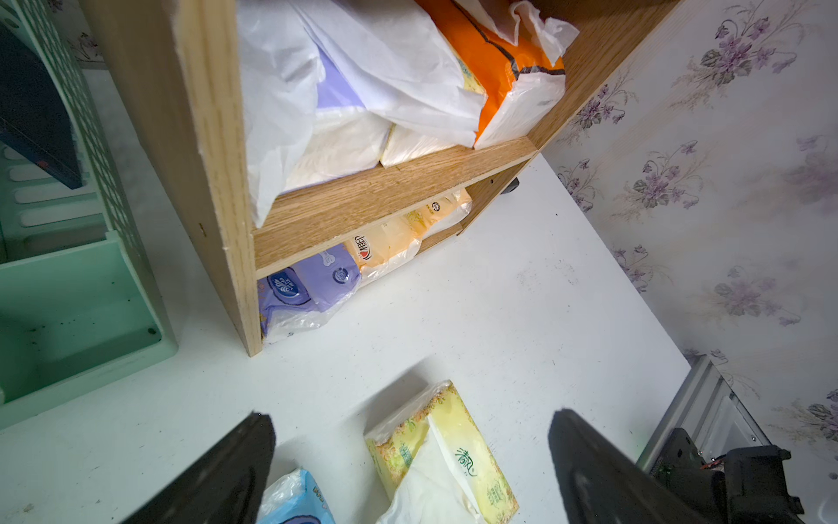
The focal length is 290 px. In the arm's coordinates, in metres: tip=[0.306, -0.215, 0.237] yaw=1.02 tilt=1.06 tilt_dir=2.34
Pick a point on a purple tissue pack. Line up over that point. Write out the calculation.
Purple tissue pack: pixel (313, 282)
Where the gripper would land: (316, 438)
Error right in the image ~ -0.032 m
Error up in the image ~ 0.112 m
Image right, in the arm's axes = (cos(yaw), sin(yaw)) = (cos(1.02), sin(1.02)) = (0.523, 0.852)
Image up, in the arm's axes = (-sin(yaw), cos(yaw)) = (-0.852, 0.523)
Move = error right * image right + error up * image up = -0.032 * (0.523, 0.852) + 0.112 * (-0.852, 0.523) = (-0.112, 0.031) m
Target = tip + move = (0.306, -0.215) + (-0.112, 0.031) = (0.194, -0.184) m
Length of the move = sqrt((-0.112)**2 + 0.031**2) = 0.116 m
Lined up before moving (within 0.02 m)? 0.116 >= 0.02, so no
